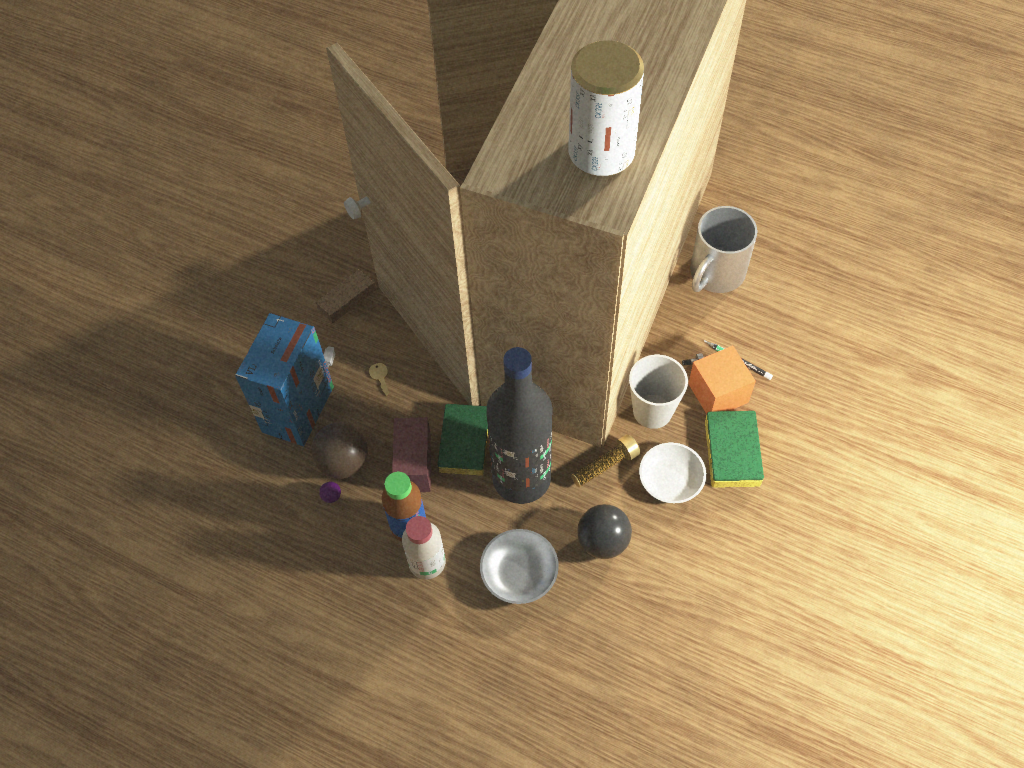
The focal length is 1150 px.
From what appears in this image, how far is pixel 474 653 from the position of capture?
1370 mm

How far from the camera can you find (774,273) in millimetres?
1624

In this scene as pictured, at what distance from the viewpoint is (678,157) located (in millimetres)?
1277

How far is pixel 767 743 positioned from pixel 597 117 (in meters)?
0.736

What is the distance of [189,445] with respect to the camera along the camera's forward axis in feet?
4.964

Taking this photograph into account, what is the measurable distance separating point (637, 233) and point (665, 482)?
1.385ft

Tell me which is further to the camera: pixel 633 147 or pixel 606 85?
pixel 633 147

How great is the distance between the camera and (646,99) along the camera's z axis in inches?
46.39

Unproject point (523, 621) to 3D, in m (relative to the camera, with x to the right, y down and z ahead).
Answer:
(0.014, 0.287, 1.388)

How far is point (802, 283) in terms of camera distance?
161.5cm

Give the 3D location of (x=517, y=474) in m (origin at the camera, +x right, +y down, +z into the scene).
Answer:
(0.007, 0.109, 1.384)

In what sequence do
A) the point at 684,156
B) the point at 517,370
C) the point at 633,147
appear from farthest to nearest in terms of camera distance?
1. the point at 684,156
2. the point at 517,370
3. the point at 633,147

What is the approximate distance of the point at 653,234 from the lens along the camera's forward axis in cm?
128.4

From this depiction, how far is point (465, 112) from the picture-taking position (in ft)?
5.308

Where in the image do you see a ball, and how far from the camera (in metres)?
[604,531], 1.373 metres

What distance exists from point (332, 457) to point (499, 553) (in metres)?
0.240

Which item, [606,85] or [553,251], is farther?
[553,251]

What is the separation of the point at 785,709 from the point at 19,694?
0.900 meters
